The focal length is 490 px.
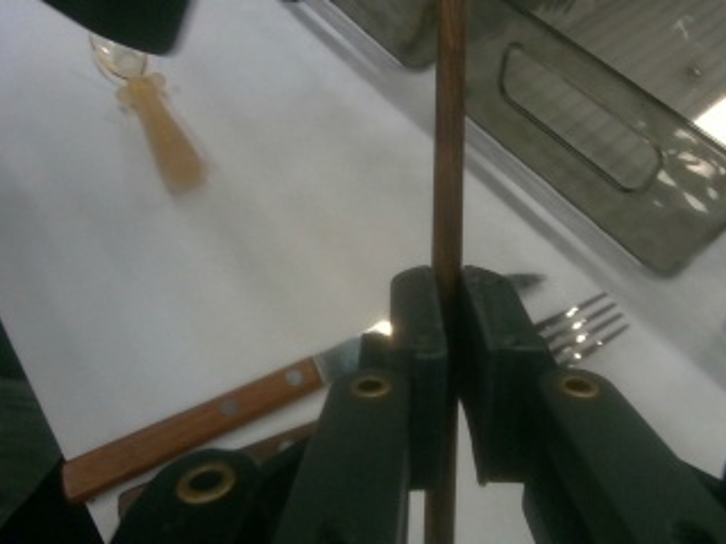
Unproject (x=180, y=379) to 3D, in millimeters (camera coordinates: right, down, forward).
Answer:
(-75, 45, 211)

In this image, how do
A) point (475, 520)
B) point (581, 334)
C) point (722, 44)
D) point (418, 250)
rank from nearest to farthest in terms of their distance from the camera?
point (475, 520), point (581, 334), point (418, 250), point (722, 44)

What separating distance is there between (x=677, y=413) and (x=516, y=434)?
16.3 cm

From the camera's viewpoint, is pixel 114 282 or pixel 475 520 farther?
pixel 114 282

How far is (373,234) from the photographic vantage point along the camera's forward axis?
9.38 inches

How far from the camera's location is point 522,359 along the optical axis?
0.068 metres

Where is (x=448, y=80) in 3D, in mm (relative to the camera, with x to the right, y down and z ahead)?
(15, -34, 87)

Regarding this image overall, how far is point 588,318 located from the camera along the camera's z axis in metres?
0.211

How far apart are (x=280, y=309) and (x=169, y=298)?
5.1 cm

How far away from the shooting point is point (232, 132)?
10.76 inches

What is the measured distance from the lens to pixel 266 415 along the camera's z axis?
0.653 feet

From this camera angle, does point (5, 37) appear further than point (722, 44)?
Yes

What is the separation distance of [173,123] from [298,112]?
2.66 inches

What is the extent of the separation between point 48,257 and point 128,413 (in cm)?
9.1

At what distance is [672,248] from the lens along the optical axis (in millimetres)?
200

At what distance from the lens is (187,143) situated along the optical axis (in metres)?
0.270

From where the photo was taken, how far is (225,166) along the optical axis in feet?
0.863

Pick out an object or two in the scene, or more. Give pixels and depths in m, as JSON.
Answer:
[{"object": "brown chopstick", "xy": [448, 137], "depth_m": 0.088}]
